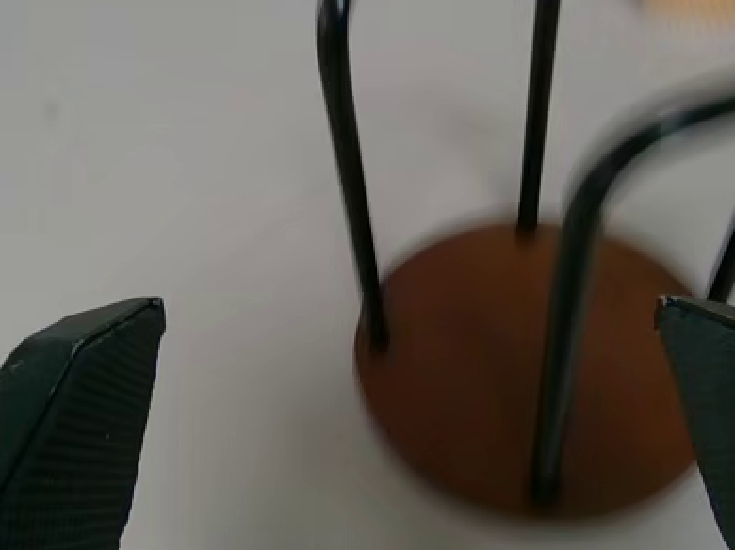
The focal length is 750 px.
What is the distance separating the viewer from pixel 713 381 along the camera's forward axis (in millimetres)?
93

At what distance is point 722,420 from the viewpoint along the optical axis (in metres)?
0.09

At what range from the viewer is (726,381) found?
0.292 ft

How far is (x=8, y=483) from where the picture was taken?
0.06 metres

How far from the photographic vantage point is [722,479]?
9.0 centimetres

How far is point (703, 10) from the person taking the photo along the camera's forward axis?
0.33 metres

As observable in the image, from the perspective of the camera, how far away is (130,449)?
89mm

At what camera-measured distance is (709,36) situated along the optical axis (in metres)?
0.33

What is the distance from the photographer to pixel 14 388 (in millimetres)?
69

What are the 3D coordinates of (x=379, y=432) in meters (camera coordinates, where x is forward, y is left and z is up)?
(0.199, -0.003, -0.042)

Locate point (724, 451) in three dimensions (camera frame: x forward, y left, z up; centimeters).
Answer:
(8.9, -4.2, -2.1)
